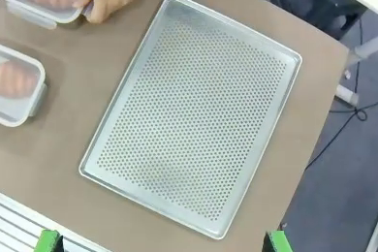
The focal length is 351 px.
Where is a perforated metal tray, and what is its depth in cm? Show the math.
Position in the image: (190, 115)
Opposite edges: (148, 207), (240, 23)
Apparent size = √((240 − 148)² + (207 − 23)²) = 206 px
Real size ≈ 40.8 cm
Depth = focal length × real size ÷ apparent size = 351 × 40.8 ÷ 206 = 69.5 cm
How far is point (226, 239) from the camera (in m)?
0.66
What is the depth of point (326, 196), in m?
1.54
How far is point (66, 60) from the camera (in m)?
0.67
